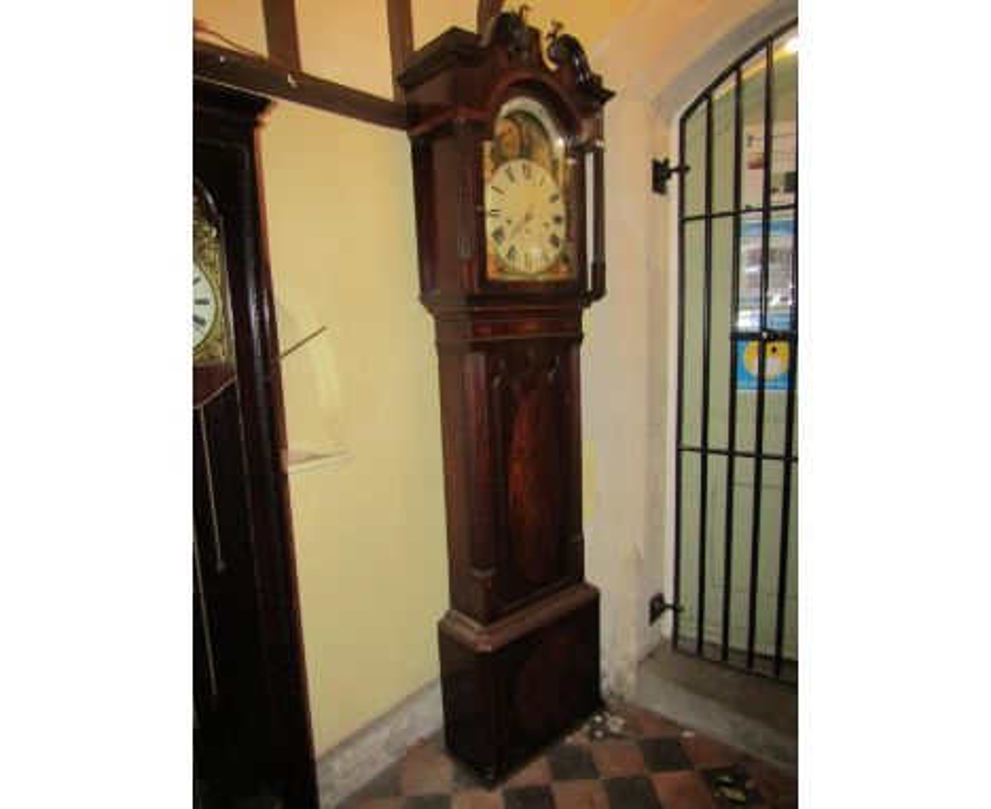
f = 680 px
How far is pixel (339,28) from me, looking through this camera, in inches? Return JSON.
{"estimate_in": 65.4}

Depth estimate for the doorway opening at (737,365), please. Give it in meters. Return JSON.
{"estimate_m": 2.382}

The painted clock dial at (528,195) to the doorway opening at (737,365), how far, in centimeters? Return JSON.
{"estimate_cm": 103.5}

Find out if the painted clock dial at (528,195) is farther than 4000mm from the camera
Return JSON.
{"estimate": false}

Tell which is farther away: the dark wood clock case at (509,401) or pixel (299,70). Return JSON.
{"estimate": "dark wood clock case at (509,401)"}

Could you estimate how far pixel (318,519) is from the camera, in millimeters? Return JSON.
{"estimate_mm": 1744}

